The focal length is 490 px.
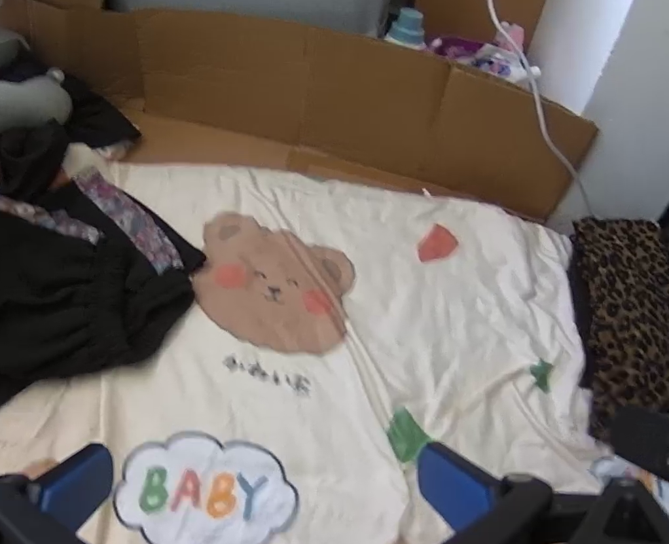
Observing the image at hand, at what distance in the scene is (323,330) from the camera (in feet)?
1.863

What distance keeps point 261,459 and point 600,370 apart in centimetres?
44.8

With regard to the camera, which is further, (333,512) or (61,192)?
(61,192)

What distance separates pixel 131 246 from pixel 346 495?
1.297 feet

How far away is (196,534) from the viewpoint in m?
0.399

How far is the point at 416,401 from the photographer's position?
531mm

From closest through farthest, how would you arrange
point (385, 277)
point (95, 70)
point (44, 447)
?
point (44, 447)
point (385, 277)
point (95, 70)

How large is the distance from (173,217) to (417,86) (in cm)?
40.0

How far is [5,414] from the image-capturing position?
424 mm

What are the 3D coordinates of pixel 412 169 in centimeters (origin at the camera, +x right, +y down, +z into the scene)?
(12.9, -17.0, 78.0)

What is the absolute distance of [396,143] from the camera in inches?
29.72

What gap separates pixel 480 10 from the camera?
0.819 m

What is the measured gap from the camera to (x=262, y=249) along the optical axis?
2.057ft

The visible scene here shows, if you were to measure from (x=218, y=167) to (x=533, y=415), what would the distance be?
0.562 meters

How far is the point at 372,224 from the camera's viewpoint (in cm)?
69.0

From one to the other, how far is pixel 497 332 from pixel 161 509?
17.99 inches

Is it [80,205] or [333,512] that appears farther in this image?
[80,205]

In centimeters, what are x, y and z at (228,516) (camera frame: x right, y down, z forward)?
(-9.9, 23.6, 41.7)

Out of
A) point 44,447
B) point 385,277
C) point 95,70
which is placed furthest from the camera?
point 95,70

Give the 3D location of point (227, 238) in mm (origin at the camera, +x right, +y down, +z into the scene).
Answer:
(-140, -45, 630)

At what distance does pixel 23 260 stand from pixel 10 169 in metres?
0.137

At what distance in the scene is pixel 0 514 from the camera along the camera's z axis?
0.208 ft

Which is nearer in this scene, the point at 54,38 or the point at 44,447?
the point at 44,447
